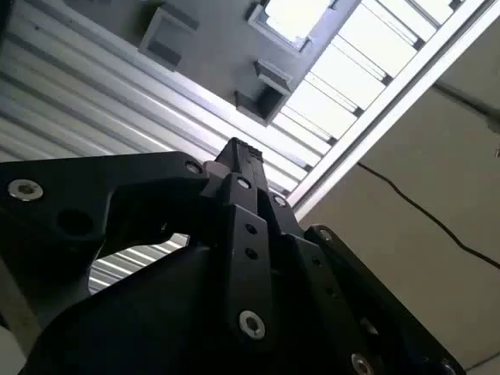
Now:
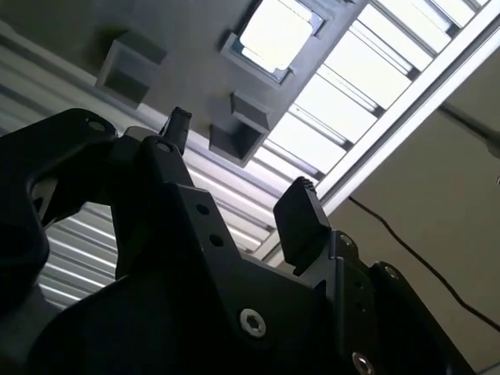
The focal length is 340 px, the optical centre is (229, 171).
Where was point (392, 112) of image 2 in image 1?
[399, 81]
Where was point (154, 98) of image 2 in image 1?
[185, 65]
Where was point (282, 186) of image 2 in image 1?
[298, 151]
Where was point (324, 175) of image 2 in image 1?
[336, 140]
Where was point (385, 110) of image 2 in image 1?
[393, 78]
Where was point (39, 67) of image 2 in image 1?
[83, 37]
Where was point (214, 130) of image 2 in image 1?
[239, 96]
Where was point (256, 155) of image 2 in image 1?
[275, 121]
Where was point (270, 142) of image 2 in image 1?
[288, 108]
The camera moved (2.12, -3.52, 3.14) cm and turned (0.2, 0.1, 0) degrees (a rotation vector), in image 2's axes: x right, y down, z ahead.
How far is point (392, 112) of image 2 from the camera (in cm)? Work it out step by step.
Match in image 1: (399, 81)
Lens distortion: small
Without the rotation = (399, 81) rotated by (-0.2, -0.1, 0) degrees = (398, 82)
Shift in y = 82 − 112 = -30 px
Pixels from centre = 82 − 171 = -89 px
Depth = (focal length × move down − pixels from centre × move ahead) / shift = (340 × (-3.52) − (-89) × 3.14) / (-30) = (-1196.8 − (-279.46)) / (-30) = -917.34 / (-30) = 30.6 cm
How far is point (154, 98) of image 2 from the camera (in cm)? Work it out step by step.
Match in image 1: (185, 65)
Lens distortion: small
Without the rotation = (185, 65) rotated by (-0.2, -0.1, 0) degrees = (184, 66)
Shift in y = 66 − 98 = -32 px
Pixels from centre = 66 − 171 = -105 px
Depth = (focal length × move down − pixels from centre × move ahead) / shift = (340 × (-3.52) − (-105) × 3.14) / (-32) = (-1196.8 − (-329.7)) / (-32) = -867.1 / (-32) = 27.1 cm
